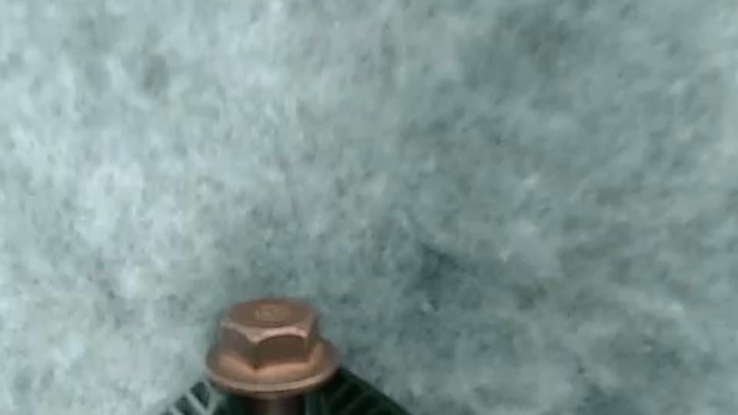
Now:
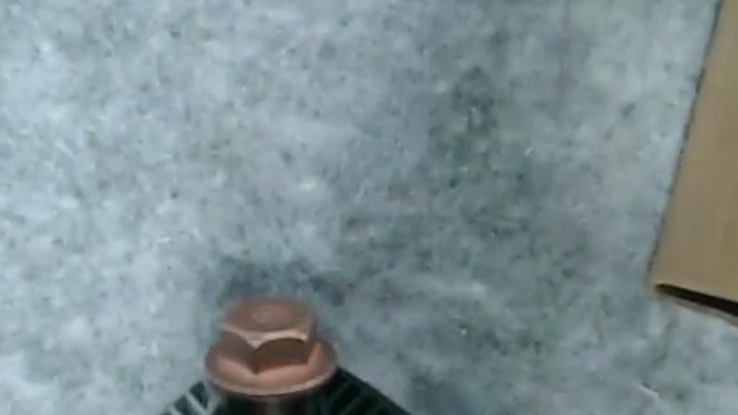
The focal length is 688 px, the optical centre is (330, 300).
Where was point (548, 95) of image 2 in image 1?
out of view
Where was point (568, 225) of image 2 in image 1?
out of view
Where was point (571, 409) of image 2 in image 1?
out of view
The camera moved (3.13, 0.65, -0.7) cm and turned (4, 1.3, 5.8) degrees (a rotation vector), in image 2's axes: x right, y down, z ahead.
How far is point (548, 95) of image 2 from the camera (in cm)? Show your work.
Same point in image 1: out of view, so can't triangulate
Depth by eye ≈ 14.0 cm
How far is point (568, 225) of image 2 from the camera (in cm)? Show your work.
Same point in image 1: out of view, so can't triangulate
Depth by eye ≈ 14.3 cm
